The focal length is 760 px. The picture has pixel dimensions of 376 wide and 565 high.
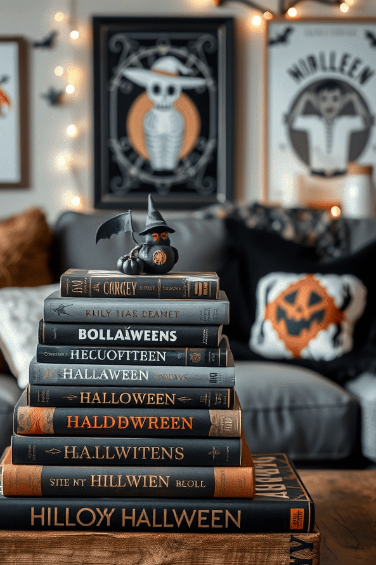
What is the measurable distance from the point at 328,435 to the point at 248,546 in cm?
105

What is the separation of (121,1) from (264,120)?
710 millimetres

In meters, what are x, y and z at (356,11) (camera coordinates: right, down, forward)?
(0.65, -1.04, 3.03)

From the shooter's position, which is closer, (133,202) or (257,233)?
(257,233)

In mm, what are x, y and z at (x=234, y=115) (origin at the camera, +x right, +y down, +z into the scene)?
(179, -644, 2998)

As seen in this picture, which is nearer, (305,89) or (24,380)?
(24,380)

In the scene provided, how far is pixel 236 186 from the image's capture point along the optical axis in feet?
9.92

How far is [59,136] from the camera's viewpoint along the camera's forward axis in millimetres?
2975

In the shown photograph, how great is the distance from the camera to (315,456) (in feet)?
5.87

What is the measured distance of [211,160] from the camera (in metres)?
3.00

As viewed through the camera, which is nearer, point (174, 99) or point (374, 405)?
point (374, 405)

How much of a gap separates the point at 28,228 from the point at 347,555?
64.9 inches

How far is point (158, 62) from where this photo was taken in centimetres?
298

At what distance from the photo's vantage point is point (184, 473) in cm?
78

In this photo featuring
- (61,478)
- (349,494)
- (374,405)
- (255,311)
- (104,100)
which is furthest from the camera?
(104,100)

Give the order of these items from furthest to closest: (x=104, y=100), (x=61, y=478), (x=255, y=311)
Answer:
1. (x=104, y=100)
2. (x=255, y=311)
3. (x=61, y=478)

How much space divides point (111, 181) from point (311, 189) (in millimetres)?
784

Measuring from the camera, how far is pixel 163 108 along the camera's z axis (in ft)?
9.80

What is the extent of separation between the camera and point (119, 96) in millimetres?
2977

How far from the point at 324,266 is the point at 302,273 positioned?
7cm

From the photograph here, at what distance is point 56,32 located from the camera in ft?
9.67

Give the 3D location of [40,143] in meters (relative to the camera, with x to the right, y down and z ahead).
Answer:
(-0.57, -0.54, 2.97)

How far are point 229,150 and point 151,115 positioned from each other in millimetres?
332
